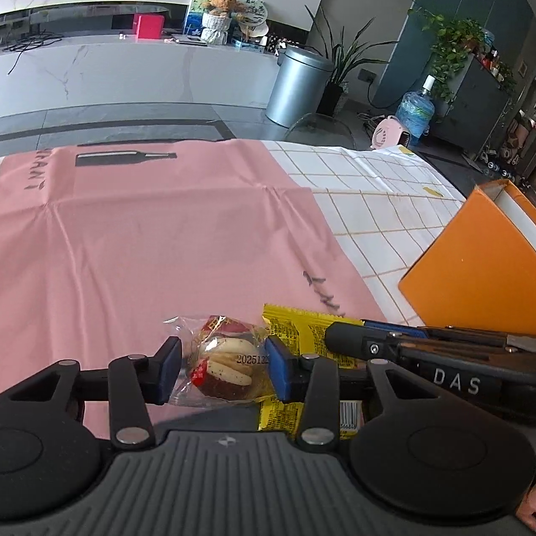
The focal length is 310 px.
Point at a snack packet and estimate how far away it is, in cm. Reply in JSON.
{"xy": [226, 359], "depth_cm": 13.4}
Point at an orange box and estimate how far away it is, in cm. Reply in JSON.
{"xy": [491, 271], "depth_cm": 16.8}
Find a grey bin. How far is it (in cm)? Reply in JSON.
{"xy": [303, 75], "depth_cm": 122.5}
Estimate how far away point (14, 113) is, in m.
1.048
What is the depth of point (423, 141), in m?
2.142
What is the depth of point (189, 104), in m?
1.372
